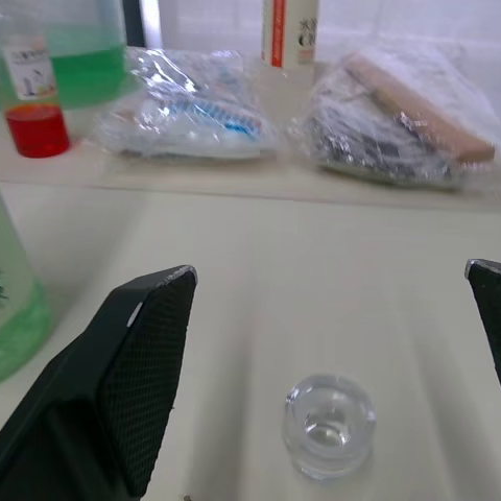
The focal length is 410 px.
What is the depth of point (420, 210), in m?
0.282
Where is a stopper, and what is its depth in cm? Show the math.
Pixel: (329, 425)
Edge pixels: (329, 375), (329, 478)
Size in the image = 478 − 375 = 103 px
Physical size ≈ 3.8 cm
Distance from the camera = focal length × physical size / size in the image = 410 × 3.8 / 103 = 15.1 cm
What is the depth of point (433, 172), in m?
0.286
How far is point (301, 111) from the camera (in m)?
0.352
